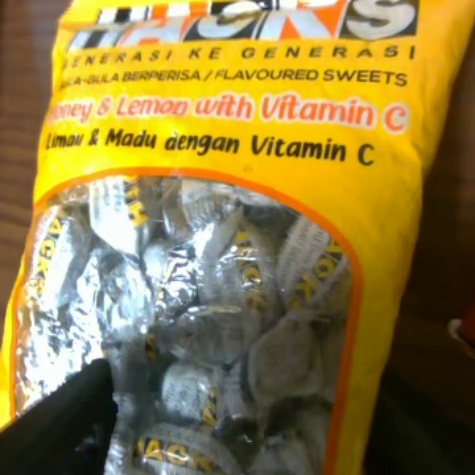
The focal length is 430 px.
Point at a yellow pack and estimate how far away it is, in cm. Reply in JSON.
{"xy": [242, 129], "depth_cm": 8.4}
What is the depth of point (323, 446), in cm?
7.4
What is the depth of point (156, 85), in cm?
9.5
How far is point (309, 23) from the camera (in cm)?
8.7
